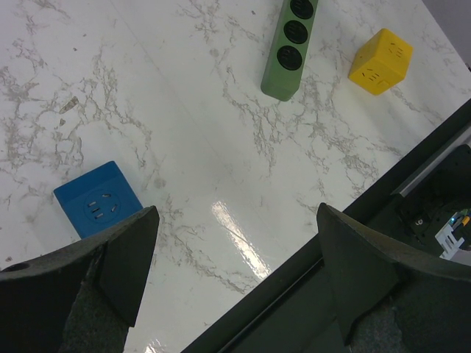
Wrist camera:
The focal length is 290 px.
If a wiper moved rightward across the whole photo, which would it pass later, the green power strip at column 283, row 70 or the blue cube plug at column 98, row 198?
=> the green power strip
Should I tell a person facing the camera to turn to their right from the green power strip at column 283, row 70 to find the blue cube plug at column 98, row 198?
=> yes
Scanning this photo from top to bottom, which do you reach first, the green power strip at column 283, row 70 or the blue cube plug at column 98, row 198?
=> the green power strip
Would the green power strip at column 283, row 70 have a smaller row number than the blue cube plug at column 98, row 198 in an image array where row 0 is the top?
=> yes
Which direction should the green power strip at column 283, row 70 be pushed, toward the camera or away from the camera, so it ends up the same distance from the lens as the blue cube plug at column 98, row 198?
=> toward the camera
